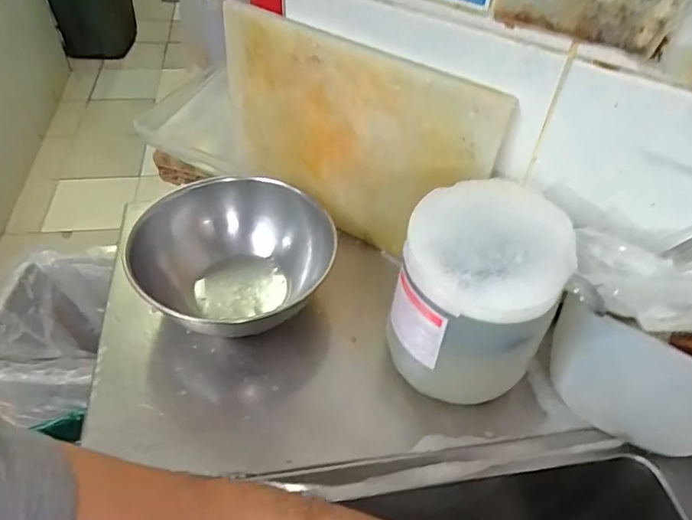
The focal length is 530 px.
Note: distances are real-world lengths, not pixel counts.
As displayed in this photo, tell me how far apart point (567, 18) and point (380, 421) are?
439 mm

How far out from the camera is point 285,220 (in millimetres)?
613

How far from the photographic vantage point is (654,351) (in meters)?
0.452

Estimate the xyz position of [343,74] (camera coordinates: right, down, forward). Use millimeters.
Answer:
(-3, -191, 544)

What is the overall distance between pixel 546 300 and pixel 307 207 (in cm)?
28.9

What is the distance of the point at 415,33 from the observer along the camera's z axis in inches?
20.14

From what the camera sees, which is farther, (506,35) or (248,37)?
(248,37)

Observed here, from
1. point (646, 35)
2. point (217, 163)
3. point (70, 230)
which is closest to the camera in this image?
point (646, 35)

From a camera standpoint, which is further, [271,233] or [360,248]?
[360,248]

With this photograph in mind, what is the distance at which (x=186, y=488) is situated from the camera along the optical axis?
0.942 feet

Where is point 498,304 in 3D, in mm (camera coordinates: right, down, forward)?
(117, 34, 407)

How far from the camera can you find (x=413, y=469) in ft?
1.613

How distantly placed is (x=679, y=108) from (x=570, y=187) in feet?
0.382

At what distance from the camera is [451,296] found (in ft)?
1.374

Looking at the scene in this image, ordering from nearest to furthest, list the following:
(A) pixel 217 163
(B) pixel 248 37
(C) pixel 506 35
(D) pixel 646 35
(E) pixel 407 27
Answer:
(D) pixel 646 35
(C) pixel 506 35
(E) pixel 407 27
(B) pixel 248 37
(A) pixel 217 163

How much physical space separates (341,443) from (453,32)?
0.446 metres

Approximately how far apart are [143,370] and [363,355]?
23.8cm

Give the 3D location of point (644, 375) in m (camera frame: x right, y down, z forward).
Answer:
(0.266, 0.103, 0.470)

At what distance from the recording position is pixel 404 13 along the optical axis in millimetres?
499

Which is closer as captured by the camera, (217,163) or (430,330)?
(430,330)

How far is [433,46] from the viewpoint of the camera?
1.692ft

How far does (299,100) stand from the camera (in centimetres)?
60.9

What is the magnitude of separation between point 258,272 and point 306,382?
5.59 inches
